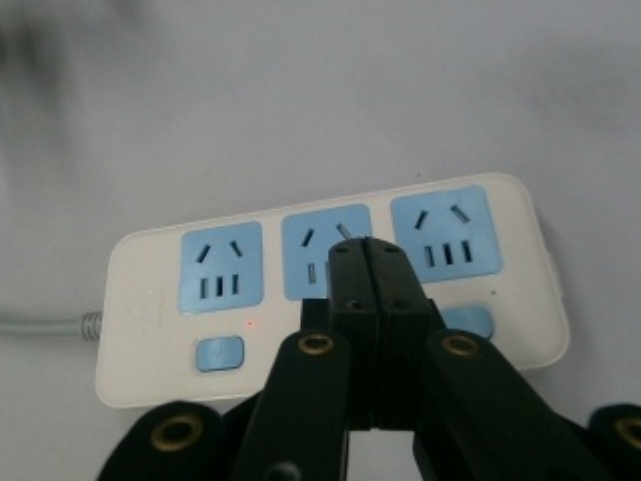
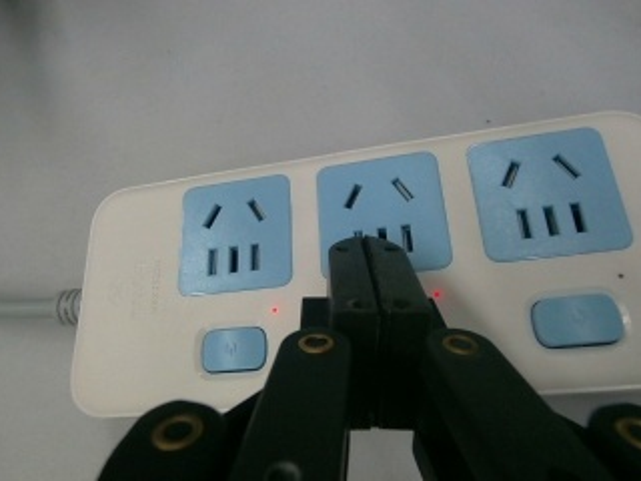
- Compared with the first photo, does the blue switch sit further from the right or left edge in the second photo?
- Left
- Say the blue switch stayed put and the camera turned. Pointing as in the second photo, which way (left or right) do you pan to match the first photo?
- Right
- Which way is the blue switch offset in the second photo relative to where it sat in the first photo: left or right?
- Right
